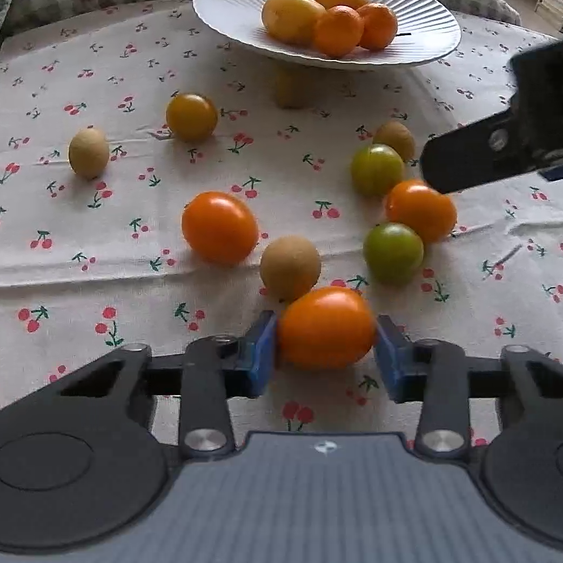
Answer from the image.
In a horizontally flipped copy of this photo, which side of the small orange at (218, 225) would the oval orange fruit at (416, 205) be on: right or left? left
If motion from the small orange at (218, 225)'s position to the oval orange fruit at (416, 205)'s position continued one more equal step, would it end up to the left or right of the oval orange fruit at (416, 205)? right
